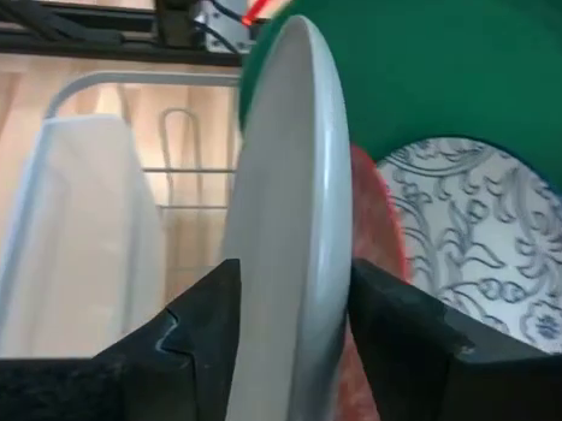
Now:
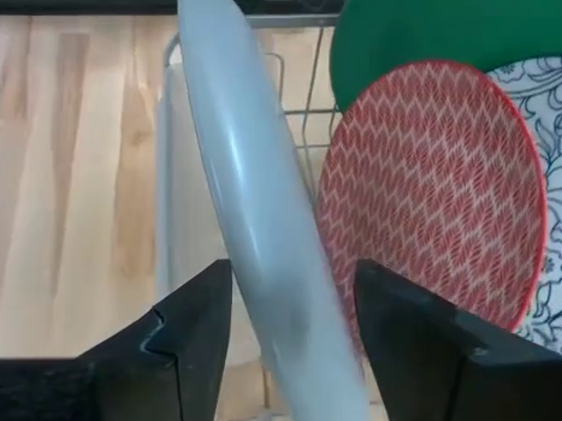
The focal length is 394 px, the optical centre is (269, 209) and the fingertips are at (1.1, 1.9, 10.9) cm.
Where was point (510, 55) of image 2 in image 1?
[426, 131]
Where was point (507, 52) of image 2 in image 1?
[422, 127]
